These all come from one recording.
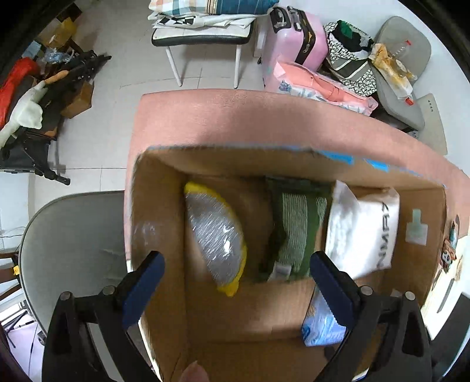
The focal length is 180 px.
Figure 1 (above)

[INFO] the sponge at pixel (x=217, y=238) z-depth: 17.0 cm
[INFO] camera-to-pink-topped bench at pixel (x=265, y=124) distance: 21.3 cm
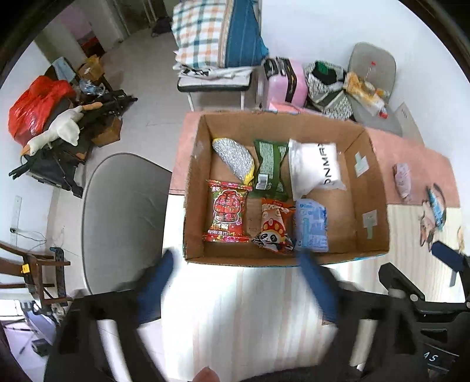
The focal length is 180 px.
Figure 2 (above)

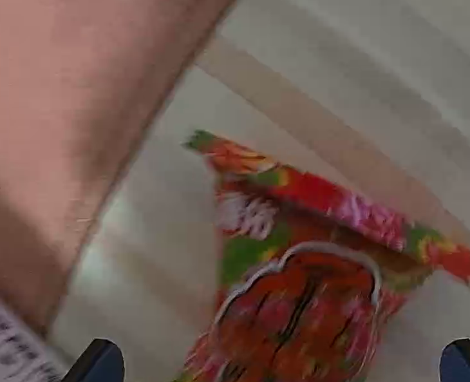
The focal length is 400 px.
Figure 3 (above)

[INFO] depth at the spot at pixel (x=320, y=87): 10.1 cm
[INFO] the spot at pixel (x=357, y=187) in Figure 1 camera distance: 20.1 cm
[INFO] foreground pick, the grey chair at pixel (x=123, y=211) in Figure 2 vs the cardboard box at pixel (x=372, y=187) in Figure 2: The cardboard box
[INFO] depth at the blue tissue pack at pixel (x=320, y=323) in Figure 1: 17.5 cm
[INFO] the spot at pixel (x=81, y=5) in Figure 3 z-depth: 11.0 cm
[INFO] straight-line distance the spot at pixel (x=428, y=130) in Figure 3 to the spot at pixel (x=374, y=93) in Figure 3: 1.8 cm
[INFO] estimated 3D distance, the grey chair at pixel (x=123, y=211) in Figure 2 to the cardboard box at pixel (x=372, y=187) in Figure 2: 50.7 cm
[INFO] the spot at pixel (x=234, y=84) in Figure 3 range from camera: 10.5 cm
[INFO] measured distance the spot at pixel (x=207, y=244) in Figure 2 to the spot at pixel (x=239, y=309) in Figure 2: 14.8 cm
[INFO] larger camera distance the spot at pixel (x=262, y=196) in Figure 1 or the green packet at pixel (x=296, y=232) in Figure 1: The spot at pixel (x=262, y=196) in Figure 1
